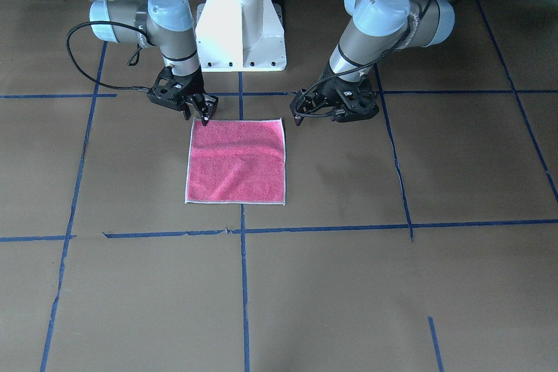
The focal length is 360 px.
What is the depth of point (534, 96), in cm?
104.8
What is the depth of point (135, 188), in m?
0.871
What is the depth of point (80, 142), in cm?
91.6
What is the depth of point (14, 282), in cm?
77.1
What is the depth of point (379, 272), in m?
0.811
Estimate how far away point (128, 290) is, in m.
0.774
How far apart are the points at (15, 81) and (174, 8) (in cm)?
62.3
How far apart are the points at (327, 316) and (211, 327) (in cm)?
24.9
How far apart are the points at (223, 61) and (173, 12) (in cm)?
39.0
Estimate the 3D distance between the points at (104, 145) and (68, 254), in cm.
28.5
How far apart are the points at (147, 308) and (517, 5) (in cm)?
146.9
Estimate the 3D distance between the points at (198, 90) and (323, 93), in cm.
29.0
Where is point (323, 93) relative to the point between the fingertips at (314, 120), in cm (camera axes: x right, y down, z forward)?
0.1, -3.0, -12.2
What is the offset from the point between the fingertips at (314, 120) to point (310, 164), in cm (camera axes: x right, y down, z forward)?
0.3, 9.3, 9.6
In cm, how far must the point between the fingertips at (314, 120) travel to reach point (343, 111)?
18.2
